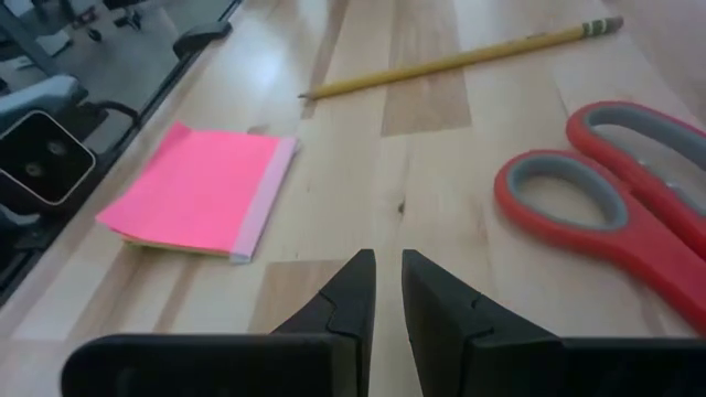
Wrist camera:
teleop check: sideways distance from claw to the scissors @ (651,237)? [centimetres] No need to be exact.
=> 8 centimetres right
